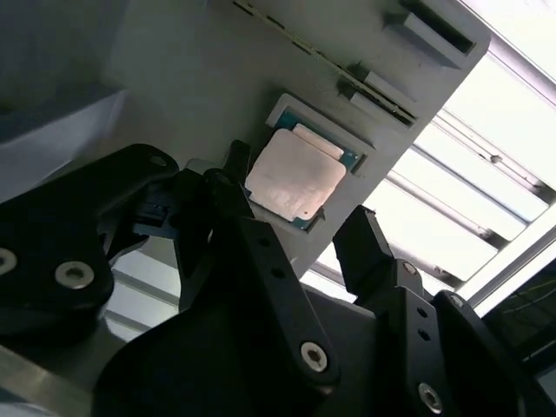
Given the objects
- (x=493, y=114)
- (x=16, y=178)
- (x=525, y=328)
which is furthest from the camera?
(x=525, y=328)

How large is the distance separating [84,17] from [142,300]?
7.08 inches

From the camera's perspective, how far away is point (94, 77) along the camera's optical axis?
0.170 meters

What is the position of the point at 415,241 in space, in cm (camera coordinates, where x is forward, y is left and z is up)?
(22.4, -9.1, -2.2)

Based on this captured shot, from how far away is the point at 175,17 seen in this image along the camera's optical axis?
0.517 ft

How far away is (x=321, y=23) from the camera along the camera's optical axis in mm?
159

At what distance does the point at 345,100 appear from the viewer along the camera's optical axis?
0.574ft

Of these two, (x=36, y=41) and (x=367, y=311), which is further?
(x=36, y=41)

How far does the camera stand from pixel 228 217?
0.094 meters

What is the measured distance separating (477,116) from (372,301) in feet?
0.453

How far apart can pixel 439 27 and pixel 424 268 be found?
0.154 meters

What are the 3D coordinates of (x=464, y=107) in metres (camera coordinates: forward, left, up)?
(0.183, -0.101, 0.054)

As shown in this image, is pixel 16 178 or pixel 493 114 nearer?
pixel 16 178

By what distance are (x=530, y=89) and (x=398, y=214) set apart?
0.312ft

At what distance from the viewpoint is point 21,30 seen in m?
0.161

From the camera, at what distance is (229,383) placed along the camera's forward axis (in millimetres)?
61

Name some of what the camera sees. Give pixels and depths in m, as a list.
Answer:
- cpu [293,177]: 0.179 m
- aluminium table [473,232]: 0.222 m
- fixture block [174,87]: 0.172 m

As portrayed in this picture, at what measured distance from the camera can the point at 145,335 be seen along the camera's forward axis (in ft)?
0.208
